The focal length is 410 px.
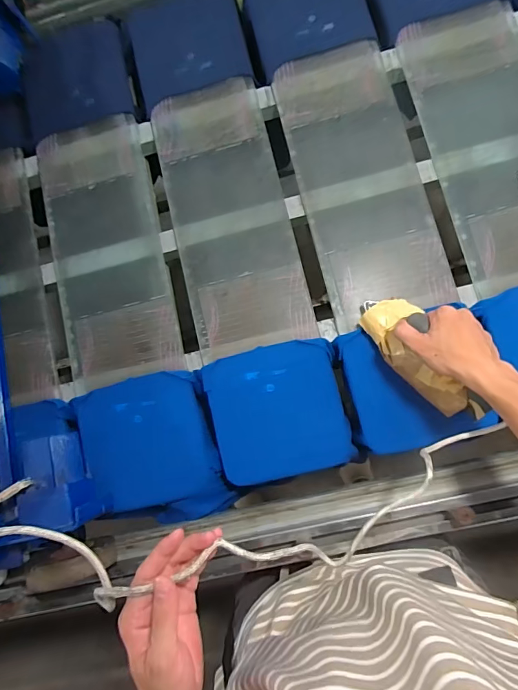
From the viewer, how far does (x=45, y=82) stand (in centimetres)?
79.1

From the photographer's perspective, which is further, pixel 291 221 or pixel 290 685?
pixel 291 221

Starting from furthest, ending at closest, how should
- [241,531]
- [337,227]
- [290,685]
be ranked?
[337,227] → [241,531] → [290,685]

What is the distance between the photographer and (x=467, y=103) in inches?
26.36

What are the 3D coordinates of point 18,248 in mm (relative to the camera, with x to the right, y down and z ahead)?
(-439, -177, 742)

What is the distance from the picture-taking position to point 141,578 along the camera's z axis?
34.0cm

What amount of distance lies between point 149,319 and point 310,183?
0.366 m

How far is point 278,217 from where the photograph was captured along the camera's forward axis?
2.299 feet

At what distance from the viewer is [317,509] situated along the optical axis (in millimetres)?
634

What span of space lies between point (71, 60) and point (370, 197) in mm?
649

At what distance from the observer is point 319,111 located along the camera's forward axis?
0.713 metres

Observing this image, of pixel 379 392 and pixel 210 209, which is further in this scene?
pixel 210 209

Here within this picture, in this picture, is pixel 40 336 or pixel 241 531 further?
pixel 40 336

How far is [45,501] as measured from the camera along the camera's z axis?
56.8 cm

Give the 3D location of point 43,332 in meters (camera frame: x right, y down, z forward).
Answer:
(-0.387, -0.023, 0.730)

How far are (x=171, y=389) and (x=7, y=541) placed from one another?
0.301m

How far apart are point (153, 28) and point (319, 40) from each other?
33.0cm

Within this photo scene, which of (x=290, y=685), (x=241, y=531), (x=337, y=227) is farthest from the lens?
(x=337, y=227)

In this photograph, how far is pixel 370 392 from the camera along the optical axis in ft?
2.116

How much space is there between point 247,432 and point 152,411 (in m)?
0.166

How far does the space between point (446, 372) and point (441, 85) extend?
19.98 inches

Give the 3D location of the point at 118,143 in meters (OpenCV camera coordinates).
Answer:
(-0.260, -0.373, 0.753)

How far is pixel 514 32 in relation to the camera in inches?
27.65
